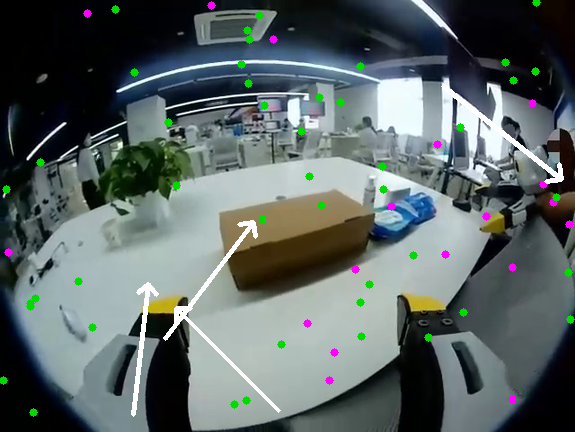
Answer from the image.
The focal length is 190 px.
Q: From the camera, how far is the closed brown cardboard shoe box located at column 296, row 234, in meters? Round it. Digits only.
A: 0.3
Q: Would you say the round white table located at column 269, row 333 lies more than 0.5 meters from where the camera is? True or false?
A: false
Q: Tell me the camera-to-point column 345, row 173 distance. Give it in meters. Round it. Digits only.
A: 1.0
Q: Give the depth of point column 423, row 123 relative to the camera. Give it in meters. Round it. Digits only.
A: 3.7
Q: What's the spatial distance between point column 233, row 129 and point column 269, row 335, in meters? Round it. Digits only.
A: 5.8
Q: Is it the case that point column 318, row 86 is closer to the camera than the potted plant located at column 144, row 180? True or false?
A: false
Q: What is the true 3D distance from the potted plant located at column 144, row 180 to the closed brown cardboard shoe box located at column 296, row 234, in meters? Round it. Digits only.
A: 0.5
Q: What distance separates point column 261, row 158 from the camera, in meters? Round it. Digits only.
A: 3.2
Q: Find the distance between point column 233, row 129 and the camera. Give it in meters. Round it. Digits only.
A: 5.0
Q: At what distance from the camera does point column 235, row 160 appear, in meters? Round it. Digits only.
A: 3.1
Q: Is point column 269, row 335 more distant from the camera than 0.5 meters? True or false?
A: false
